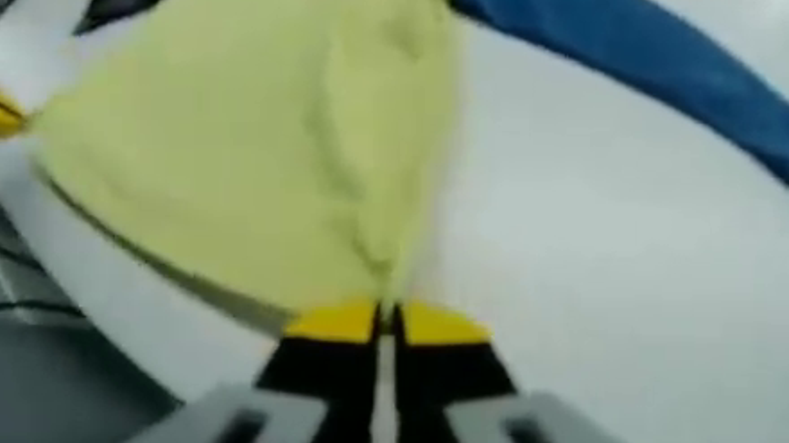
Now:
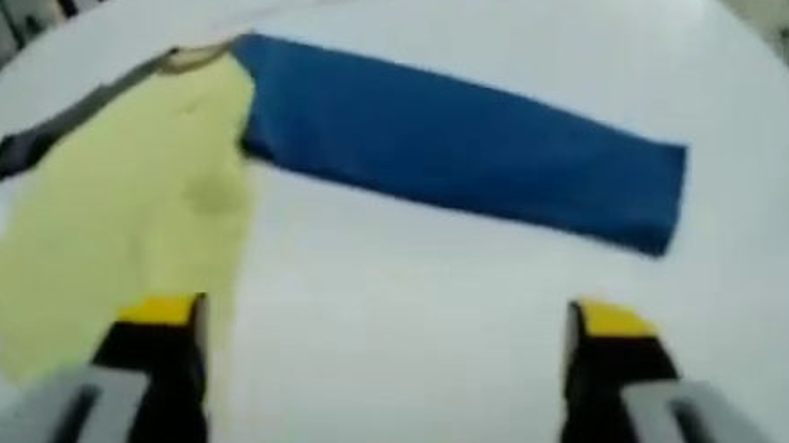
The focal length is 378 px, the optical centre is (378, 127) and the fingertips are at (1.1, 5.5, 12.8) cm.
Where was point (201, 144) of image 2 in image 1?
out of view
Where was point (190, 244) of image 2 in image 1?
[398, 84]
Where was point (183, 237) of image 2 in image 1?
[383, 75]
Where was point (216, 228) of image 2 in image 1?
[429, 72]
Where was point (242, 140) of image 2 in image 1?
out of view
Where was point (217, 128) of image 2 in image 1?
out of view
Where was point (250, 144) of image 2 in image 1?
[458, 0]
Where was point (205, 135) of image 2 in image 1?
out of view
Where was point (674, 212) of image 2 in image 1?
out of view
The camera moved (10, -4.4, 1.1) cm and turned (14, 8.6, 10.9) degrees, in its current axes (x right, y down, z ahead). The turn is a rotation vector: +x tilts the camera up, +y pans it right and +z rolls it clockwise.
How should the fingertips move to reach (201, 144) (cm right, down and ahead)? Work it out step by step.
Same point in image 1: out of view, so can't triangulate
Estimated depth ~ 28.7 cm
Right of the camera ~ -14.5 cm
Down from the camera ~ 1.4 cm
Offset = (right, down, depth) - fingertips = (-14.5, 1.4, 28.7) - (1.1, 5.5, 12.8) = (-15.6, -4.1, 15.9) cm
Between the fingers? no
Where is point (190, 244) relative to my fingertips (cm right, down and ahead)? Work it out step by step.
Same point in image 1: (398, 84)
Lens distortion: too large to triangulate
Estimated depth ~ 21.5 cm
Right of the camera ~ -12.1 cm
Down from the camera ~ 7.6 cm
Offset = (right, down, depth) - fingertips = (-12.1, 7.6, 21.5) - (1.1, 5.5, 12.8) = (-13.2, 2.1, 8.7) cm
Between the fingers? no
